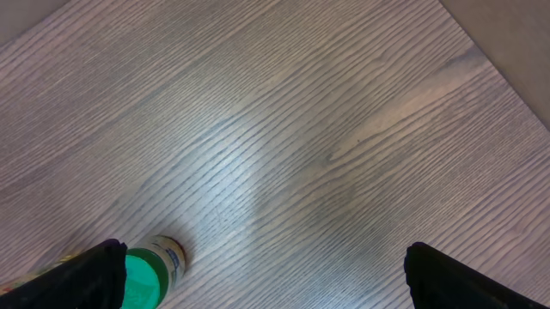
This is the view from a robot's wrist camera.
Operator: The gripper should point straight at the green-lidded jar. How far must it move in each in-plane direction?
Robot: 11.6 centimeters left, 13.9 centimeters down
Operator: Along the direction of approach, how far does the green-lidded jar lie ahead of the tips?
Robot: 13.3 centimeters
